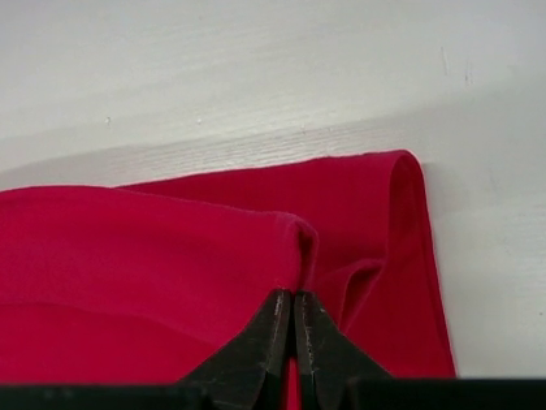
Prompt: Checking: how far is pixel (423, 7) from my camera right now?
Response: The camera is 26.0 cm from pixel (423, 7).

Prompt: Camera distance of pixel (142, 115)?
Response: I'd say 31.7 cm.

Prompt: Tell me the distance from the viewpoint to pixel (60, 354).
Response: It's roughly 31.3 cm from the lens.

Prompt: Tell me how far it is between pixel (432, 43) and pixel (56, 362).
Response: It comes to 28.2 cm.

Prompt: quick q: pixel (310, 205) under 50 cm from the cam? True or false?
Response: True

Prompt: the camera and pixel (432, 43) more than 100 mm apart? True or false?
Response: True

